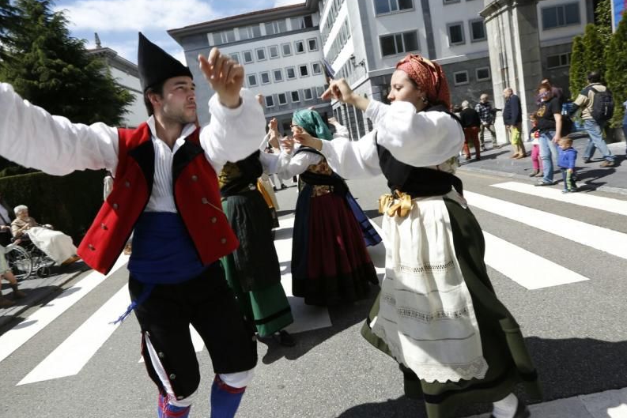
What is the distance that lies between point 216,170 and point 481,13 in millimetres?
15888

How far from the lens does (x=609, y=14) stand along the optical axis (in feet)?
46.2

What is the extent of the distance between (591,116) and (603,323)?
6944 millimetres

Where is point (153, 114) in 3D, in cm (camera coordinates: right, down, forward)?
(-79, -46, 208)

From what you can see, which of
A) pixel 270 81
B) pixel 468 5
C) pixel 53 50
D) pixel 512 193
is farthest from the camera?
pixel 270 81

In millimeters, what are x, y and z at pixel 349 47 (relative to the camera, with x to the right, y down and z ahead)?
(2666, -11988, 31798)

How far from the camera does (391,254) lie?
7.47 feet

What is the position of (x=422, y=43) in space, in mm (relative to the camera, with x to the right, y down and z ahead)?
(7016, -10699, 27901)

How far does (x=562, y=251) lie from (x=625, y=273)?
82 cm

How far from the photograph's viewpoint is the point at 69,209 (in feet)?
37.8

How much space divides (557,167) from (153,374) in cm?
946

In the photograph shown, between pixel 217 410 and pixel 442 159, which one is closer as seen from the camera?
pixel 442 159

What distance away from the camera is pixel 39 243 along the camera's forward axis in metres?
7.68

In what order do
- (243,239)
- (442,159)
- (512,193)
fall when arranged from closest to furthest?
(442,159) < (243,239) < (512,193)

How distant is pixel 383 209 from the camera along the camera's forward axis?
2.37m

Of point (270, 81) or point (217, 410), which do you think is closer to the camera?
point (217, 410)

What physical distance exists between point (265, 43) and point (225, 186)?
160ft

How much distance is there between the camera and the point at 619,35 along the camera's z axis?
9.55 m

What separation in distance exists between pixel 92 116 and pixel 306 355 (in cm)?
2020

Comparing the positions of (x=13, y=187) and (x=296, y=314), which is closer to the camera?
(x=296, y=314)

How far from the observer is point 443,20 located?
27.8 metres

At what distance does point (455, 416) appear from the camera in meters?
2.46

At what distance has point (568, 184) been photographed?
24.0 feet
